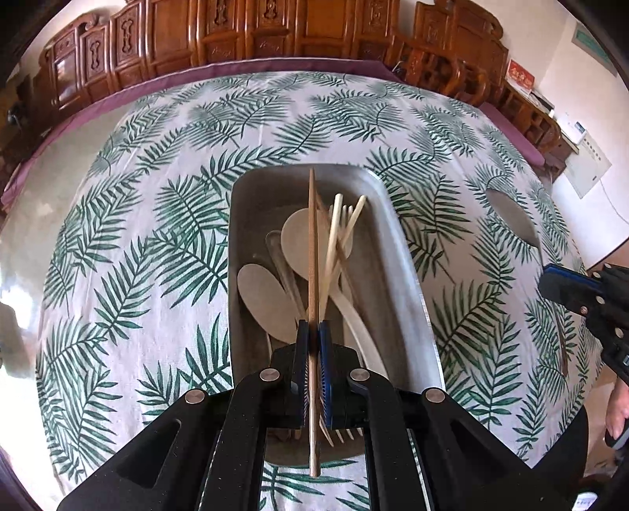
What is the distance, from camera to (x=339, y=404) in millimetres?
69

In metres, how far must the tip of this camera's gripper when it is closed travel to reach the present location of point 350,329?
0.052

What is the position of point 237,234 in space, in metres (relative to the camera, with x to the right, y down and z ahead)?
(-0.056, -0.024, 0.169)

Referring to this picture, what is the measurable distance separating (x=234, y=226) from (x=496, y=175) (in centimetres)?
44.5

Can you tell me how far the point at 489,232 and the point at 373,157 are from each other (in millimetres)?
186

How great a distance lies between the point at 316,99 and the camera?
0.349 meters

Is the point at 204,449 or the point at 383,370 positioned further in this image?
the point at 383,370

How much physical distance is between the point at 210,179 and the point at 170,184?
51 mm

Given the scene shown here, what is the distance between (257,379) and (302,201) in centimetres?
17.0

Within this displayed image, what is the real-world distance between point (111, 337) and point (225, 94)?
42.7cm

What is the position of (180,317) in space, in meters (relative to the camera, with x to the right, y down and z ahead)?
(-0.111, 0.041, 0.175)

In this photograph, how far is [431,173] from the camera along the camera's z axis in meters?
0.288

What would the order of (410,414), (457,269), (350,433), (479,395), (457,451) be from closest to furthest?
(457,451) → (410,414) → (350,433) → (479,395) → (457,269)

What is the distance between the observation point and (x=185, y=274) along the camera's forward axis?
0.192m

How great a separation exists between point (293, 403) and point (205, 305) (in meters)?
0.139

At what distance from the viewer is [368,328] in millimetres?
187

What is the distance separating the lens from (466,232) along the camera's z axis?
0.819 feet

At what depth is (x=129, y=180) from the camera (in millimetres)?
235

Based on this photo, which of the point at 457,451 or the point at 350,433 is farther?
the point at 350,433

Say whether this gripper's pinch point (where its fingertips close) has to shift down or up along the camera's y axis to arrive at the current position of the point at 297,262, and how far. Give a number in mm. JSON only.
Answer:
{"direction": "up", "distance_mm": 39}

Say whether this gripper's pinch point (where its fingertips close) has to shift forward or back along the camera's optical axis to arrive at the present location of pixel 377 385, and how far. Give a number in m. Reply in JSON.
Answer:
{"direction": "back", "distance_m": 0.058}

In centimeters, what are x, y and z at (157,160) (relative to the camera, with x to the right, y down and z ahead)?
(-21.1, -14.5, 25.3)

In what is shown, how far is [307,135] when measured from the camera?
0.958 feet

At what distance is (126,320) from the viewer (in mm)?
165

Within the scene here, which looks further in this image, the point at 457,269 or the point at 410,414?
the point at 457,269

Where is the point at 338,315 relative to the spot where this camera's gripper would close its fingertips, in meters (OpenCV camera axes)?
(0.018, 0.001, 0.047)

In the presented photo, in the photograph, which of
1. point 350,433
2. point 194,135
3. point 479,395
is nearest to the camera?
point 350,433
